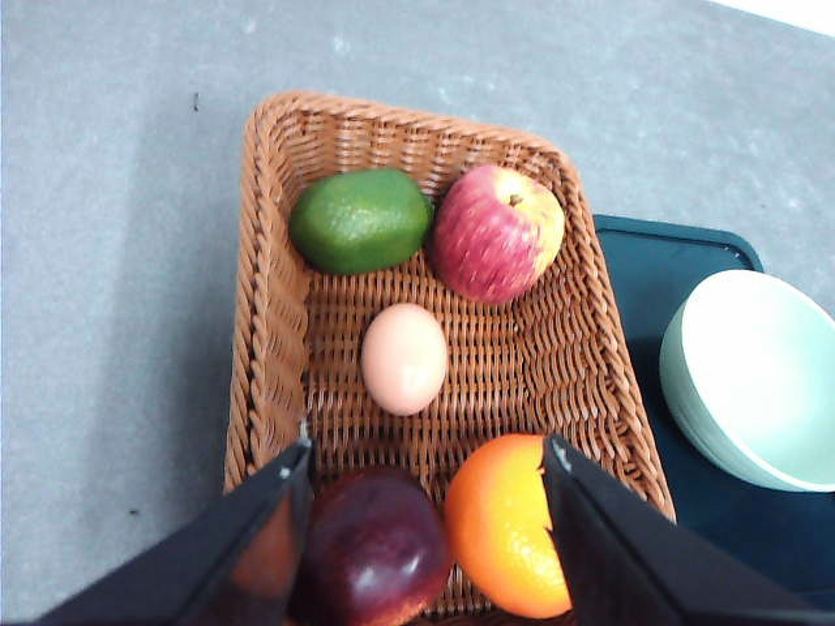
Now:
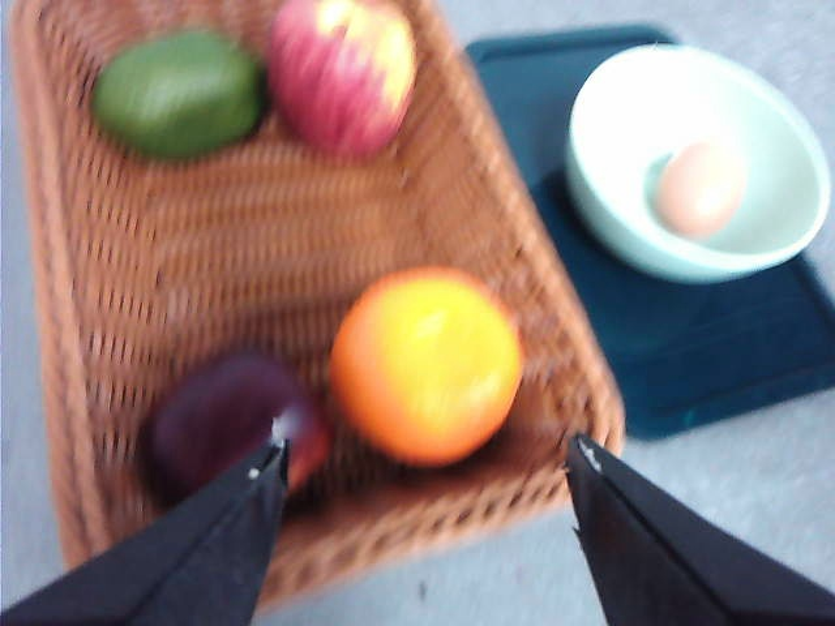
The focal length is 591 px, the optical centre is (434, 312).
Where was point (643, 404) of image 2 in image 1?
hidden
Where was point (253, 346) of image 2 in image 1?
[371, 455]
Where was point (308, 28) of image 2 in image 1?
[492, 204]
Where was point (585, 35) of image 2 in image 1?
[680, 231]
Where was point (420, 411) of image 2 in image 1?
[534, 568]
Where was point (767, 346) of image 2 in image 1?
[800, 554]
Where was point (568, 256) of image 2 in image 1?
hidden
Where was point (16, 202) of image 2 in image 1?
[189, 272]
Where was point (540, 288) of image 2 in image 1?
[640, 473]
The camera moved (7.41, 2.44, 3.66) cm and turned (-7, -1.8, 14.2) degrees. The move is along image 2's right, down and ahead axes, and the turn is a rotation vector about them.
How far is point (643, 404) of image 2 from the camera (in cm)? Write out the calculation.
In image 1: hidden, so can't triangulate
Estimated depth ~ 30.4 cm
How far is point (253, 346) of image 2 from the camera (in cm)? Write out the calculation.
In image 1: (371, 455)
Lens distortion: small
With the camera's turn undone = (371, 455) rotated by (7, 1.8, -14.2) degrees = (418, 389)
Parallax in x = 418 - 253 = 165 px
Pixels from centre = 418 - 434 = -16 px
Depth = (focal length * move right - pixels from centre * move ahead) / parallax = (591 * 7.41 - (-16) * 3.66) / 165 = (4379.31 - (-58.56)) / 165 = 4437.87 / 165 = 26.9 cm
